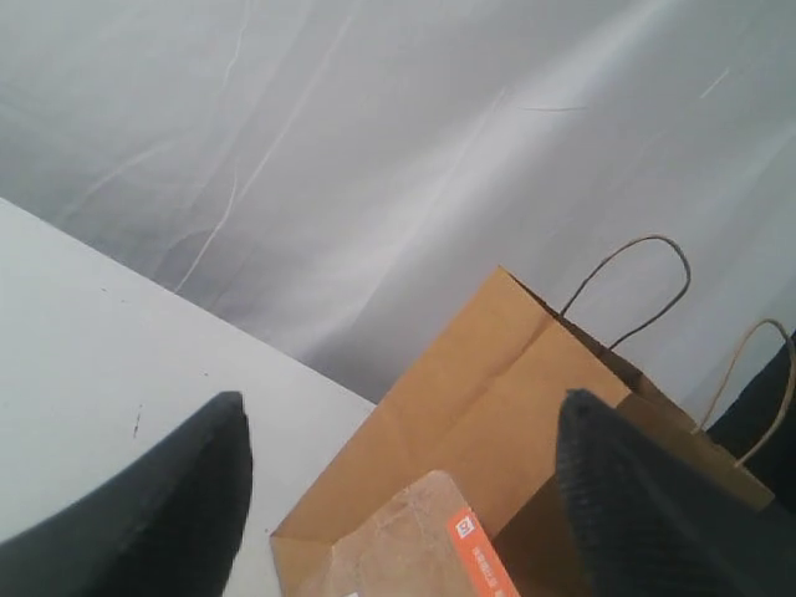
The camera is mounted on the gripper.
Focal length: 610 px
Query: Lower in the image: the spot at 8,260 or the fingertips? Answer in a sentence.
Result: In the image, the fingertips appear lower than the spot at 8,260.
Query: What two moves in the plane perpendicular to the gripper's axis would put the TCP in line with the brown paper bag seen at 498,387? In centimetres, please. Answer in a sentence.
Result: The sideways and vertical offset from the gripper's axis to the brown paper bag seen at 498,387 is 5.9cm to the right and 12.2cm down.
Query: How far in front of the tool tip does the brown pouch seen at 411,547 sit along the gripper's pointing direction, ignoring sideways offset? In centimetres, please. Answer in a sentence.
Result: The fingertips would draw level with the brown pouch seen at 411,547 after a forward move of 13.3cm.
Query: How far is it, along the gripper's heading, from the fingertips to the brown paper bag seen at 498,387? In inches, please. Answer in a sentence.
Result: Along the tool axis, the brown paper bag seen at 498,387 sits beyond the tool tip by 8.6in.
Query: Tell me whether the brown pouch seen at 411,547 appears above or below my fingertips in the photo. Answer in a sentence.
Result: In the photo, the brown pouch seen at 411,547 is below the fingertips.
